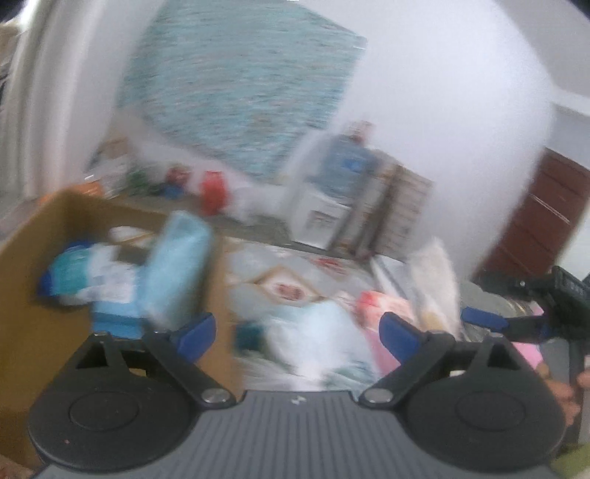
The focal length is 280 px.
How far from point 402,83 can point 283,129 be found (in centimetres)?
89.9

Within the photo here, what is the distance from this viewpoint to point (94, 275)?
298 mm

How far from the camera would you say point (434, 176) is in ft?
6.318

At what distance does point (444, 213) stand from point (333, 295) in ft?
6.421

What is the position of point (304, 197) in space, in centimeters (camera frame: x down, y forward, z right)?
(-35.6, 182.1, 4.1)

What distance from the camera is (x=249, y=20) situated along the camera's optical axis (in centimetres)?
121.0

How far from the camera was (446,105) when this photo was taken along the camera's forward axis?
5.440 ft

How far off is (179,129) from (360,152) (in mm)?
1138

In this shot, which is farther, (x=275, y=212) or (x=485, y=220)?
(x=485, y=220)

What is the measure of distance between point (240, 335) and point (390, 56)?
1.931 meters

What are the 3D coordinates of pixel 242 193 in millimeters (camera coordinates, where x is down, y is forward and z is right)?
(-373, 1767, -368)

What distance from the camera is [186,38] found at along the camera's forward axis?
1.188m

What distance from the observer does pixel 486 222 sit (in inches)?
88.95

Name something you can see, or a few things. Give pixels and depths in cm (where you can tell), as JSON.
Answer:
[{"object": "blue cloth", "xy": [175, 273], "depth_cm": 35.2}, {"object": "cardboard box", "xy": [33, 280]}, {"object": "patterned desk", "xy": [280, 258], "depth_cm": 66.1}, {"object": "whitish bag", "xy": [435, 280], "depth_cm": 63.6}]

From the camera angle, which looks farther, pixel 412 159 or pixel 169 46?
pixel 412 159

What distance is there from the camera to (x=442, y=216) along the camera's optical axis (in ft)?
6.975

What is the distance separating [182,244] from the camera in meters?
0.375

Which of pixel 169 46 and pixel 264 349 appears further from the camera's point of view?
pixel 169 46
